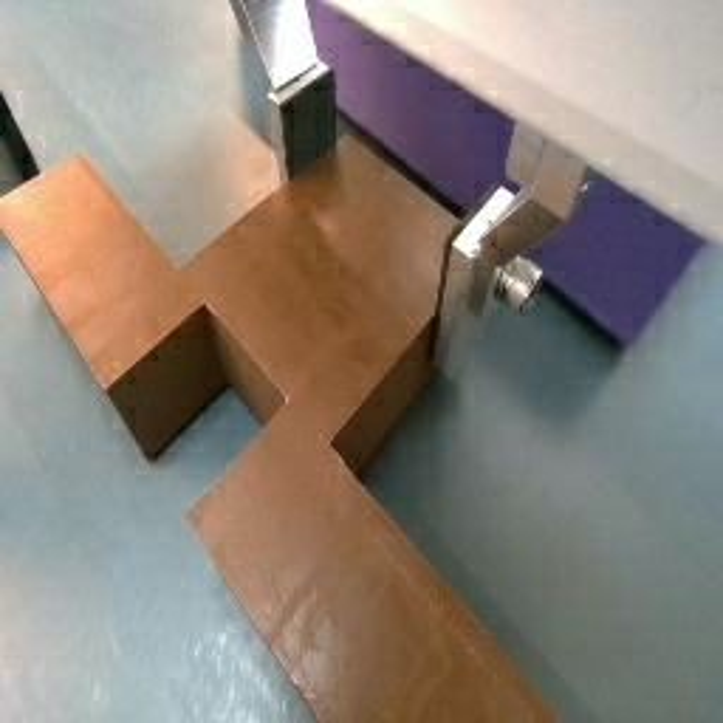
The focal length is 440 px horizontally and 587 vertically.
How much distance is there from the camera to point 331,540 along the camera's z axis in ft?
0.322

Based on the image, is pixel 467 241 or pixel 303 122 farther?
pixel 303 122

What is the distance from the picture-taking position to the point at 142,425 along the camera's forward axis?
0.131 m

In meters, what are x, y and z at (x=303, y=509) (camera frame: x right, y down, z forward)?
(-0.011, 0.026, 0.101)

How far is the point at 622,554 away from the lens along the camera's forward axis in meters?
0.128

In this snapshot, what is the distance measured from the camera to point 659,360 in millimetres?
159

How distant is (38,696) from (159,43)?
0.235m

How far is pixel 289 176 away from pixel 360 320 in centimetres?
5.5

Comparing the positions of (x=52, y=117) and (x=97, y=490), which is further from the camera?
(x=52, y=117)

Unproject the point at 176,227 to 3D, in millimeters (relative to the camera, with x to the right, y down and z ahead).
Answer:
(-72, -41, 179)

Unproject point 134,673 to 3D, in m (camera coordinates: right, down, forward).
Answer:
(-0.056, 0.059, 0.110)

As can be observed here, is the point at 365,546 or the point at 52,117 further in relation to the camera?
the point at 52,117

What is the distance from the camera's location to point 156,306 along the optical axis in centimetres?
12.8

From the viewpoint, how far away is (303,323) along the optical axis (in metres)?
0.127

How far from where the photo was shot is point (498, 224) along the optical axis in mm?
108

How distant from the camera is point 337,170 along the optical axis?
158 millimetres

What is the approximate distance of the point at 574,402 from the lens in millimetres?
150

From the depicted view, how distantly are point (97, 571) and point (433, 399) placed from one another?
0.351 feet

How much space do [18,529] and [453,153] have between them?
0.172m

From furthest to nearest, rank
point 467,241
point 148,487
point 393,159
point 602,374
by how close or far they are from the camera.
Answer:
1. point 393,159
2. point 602,374
3. point 148,487
4. point 467,241

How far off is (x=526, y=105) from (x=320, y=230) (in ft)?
0.277

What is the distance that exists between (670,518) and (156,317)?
16.0 cm

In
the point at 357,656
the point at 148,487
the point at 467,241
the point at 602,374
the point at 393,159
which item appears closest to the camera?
the point at 357,656
